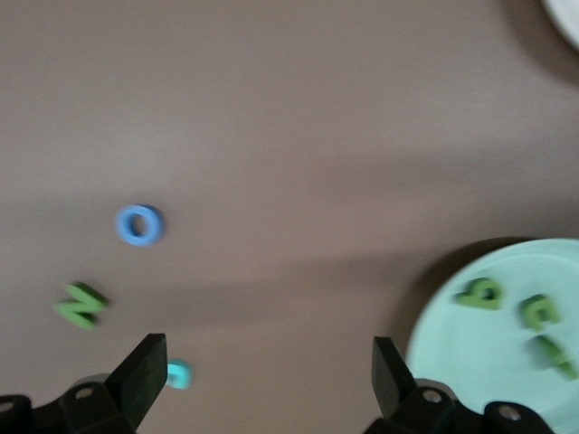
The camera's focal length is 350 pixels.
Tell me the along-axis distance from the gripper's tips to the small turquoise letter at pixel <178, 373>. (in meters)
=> It's 0.119m.
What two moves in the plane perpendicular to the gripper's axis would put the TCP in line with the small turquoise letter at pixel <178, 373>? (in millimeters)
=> The gripper should go 84mm left and 76mm down.
